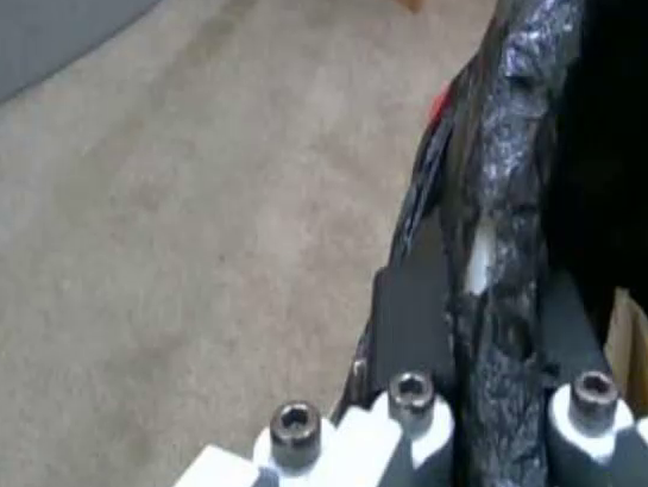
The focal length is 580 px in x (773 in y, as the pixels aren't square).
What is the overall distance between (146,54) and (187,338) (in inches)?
15.64

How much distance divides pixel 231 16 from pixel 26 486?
25.85 inches

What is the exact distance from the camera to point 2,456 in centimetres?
46.4

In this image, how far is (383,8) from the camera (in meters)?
1.128

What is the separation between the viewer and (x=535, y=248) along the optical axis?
4.01 inches

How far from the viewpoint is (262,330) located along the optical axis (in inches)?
22.98

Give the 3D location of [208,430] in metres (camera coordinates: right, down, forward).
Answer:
(-0.094, 0.118, 0.506)

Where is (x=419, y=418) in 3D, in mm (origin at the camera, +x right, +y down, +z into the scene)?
(15, 21, 91)

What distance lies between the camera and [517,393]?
9.3 centimetres

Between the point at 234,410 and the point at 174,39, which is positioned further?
the point at 174,39

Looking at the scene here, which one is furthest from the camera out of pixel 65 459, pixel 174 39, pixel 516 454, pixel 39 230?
pixel 174 39

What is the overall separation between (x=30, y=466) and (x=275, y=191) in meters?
0.349

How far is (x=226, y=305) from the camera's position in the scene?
59.5 cm

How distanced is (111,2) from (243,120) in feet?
0.684

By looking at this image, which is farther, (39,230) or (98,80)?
(98,80)

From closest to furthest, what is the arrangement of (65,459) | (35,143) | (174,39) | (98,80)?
1. (65,459)
2. (35,143)
3. (98,80)
4. (174,39)

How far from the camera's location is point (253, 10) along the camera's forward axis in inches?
39.19

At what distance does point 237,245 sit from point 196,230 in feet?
0.146

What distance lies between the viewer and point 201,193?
68.9 centimetres

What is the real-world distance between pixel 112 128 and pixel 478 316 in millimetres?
692

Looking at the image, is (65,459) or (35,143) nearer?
(65,459)

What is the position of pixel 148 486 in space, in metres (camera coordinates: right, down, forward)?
(-0.133, 0.140, 0.468)

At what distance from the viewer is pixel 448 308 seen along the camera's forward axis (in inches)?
4.26
